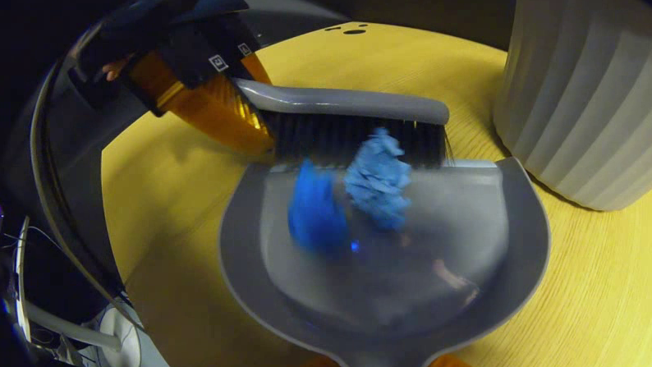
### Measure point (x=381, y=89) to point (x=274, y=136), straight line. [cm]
18.1

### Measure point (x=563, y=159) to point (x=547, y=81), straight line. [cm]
6.5

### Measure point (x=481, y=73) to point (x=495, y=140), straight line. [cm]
18.4

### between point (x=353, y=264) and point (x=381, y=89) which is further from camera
point (x=381, y=89)

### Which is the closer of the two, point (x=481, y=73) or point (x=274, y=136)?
point (x=274, y=136)

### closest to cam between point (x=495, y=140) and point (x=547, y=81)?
point (x=547, y=81)

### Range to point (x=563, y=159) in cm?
12.9

